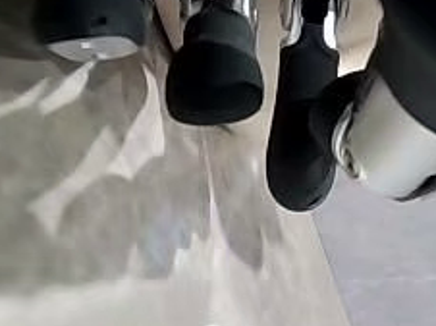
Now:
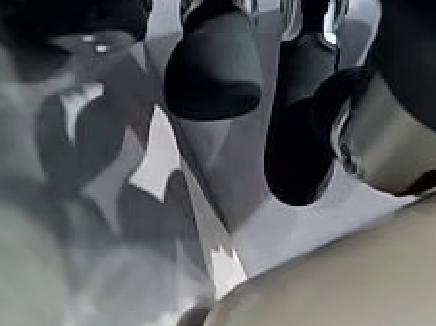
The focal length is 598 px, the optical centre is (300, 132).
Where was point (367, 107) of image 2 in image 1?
on the gripper
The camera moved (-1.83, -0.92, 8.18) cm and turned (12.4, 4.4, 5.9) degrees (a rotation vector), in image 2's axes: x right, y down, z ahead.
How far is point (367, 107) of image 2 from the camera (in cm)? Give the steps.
Match in image 1: it moves with the camera, so can't triangulate
Estimated depth ≈ 9.3 cm
